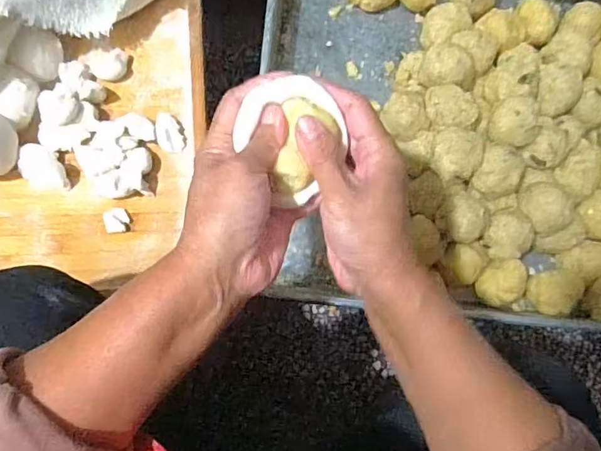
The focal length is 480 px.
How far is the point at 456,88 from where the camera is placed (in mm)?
489

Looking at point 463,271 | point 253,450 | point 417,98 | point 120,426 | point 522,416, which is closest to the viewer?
point 120,426

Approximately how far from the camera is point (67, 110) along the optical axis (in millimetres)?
464

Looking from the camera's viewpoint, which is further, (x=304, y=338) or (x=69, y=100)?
(x=304, y=338)

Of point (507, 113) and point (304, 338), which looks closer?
point (507, 113)

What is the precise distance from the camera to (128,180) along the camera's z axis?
461 mm

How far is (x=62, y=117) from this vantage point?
18.34 inches

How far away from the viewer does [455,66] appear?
1.593 feet

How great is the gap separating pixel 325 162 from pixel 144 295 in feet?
0.439

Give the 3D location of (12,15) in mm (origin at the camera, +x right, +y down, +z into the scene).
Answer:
(-249, -177, 433)

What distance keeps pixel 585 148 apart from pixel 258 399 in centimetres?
53.6

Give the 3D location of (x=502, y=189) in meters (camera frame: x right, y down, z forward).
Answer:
(0.194, -0.031, 0.467)

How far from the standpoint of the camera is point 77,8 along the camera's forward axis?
1.524 feet

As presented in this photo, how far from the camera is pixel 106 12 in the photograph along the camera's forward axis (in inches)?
18.84

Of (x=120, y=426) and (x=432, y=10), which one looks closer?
(x=120, y=426)

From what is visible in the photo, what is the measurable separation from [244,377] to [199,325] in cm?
46.2

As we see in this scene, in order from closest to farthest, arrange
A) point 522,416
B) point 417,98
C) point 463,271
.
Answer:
point 522,416
point 463,271
point 417,98

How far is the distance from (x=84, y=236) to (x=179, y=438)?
0.359 meters

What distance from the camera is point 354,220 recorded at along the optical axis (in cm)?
28.9

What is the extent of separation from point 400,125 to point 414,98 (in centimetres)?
3.3

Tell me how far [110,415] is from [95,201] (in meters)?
0.272

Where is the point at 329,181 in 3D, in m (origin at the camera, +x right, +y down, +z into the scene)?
(0.018, -0.025, 0.297)

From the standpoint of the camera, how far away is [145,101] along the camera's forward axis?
0.504m
